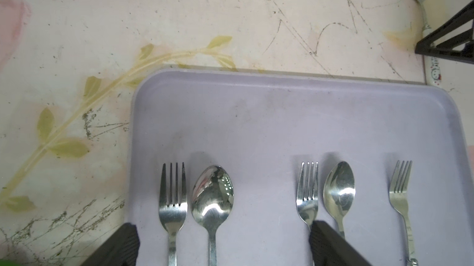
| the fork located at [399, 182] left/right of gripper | Right. |
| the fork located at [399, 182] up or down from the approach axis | Down. |
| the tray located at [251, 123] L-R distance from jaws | Right 2.7 cm. |
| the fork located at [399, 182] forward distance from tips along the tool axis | 11.6 cm. |
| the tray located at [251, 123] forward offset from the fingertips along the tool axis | 12.3 cm. |
